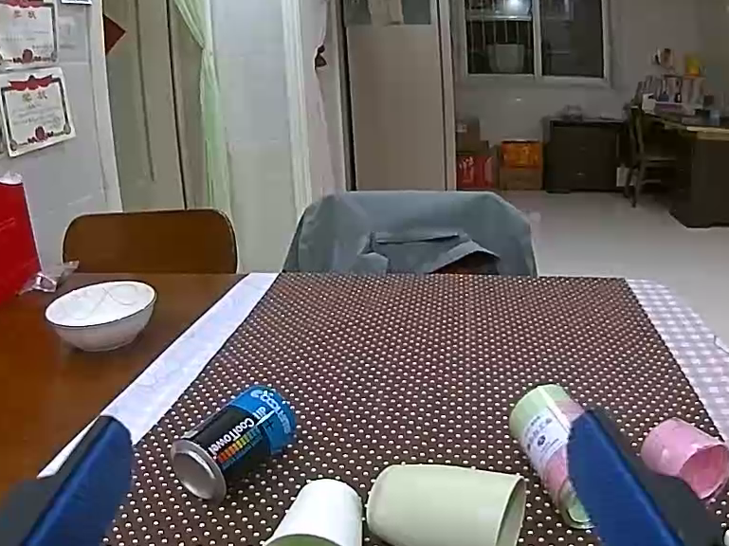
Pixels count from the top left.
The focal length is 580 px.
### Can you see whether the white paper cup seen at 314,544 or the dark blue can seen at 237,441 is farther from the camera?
The dark blue can is the farther one.

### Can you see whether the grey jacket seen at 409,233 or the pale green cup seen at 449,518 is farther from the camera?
The grey jacket is the farther one.

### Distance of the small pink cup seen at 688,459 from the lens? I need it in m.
Somewhere near 0.40 meters.

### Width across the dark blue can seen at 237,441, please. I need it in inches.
Approximately 2 inches.

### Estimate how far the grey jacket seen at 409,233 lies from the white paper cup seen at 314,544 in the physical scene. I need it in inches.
That's roughly 36 inches.

